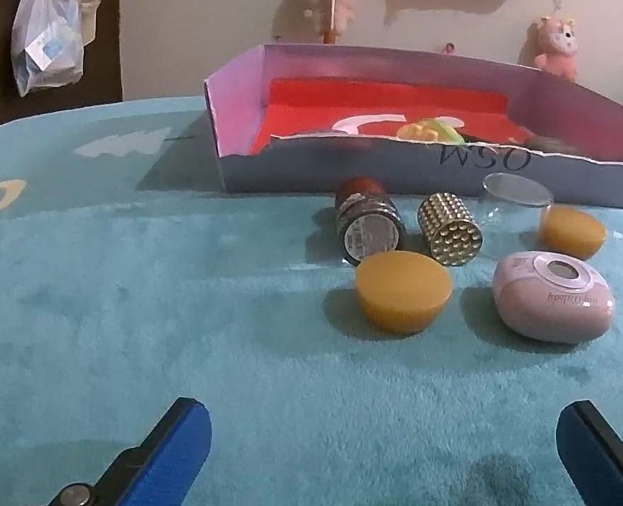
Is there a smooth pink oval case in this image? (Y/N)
Y
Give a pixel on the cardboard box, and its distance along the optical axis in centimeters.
441,177, 25 cm
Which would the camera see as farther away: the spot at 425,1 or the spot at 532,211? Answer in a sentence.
The spot at 425,1 is deeper.
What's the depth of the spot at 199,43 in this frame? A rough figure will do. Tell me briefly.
Somewhere near 125 cm.
